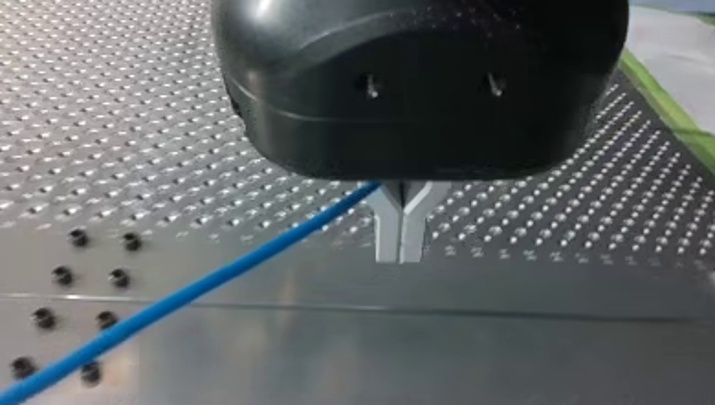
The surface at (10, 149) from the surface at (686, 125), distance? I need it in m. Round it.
0.64 meters.
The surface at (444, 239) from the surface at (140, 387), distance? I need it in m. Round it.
0.22 meters.
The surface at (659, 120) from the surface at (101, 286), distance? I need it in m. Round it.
0.57 meters.
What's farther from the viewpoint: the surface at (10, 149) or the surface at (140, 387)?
The surface at (10, 149).
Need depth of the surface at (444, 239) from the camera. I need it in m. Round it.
0.39 meters.
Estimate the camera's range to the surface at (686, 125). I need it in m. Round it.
0.61 meters.
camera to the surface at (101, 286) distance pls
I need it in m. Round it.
0.31 meters.
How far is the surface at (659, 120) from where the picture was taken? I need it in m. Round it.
0.61 meters.
